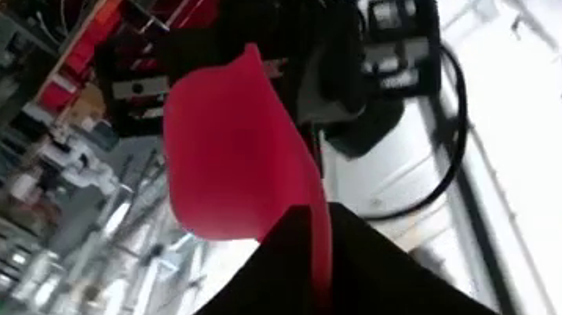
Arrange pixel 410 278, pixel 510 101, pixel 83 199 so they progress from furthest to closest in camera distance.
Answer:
1. pixel 83 199
2. pixel 510 101
3. pixel 410 278

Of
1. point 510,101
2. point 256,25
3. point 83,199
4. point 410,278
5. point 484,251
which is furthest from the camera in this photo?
point 83,199

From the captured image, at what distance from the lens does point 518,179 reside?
301.0 cm

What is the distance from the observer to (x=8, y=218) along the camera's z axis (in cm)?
450.0

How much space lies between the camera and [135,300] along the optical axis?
189.48 inches

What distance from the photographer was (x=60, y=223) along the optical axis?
4621mm

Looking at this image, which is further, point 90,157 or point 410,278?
point 90,157

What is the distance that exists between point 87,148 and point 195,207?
3.670 m

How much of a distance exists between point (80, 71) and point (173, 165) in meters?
3.634

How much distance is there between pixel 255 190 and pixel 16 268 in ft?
17.241

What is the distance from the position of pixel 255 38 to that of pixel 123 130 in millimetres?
88

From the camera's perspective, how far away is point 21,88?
3.514m

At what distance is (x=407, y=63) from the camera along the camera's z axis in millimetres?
274

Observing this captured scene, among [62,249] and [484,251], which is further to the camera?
[62,249]

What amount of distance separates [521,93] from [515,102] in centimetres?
7.2

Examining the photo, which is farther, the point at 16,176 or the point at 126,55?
the point at 16,176

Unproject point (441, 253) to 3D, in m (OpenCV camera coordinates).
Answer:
(0.951, 0.566, 3.087)

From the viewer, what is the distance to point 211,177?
5.35 inches

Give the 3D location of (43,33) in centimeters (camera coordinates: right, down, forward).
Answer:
(-165.8, -86.4, 344.4)

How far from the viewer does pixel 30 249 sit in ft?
15.216

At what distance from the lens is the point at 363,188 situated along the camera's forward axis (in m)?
4.150

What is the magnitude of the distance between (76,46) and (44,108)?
22.16 inches

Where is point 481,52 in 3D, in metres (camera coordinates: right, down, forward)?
(1.439, -0.761, 3.703)
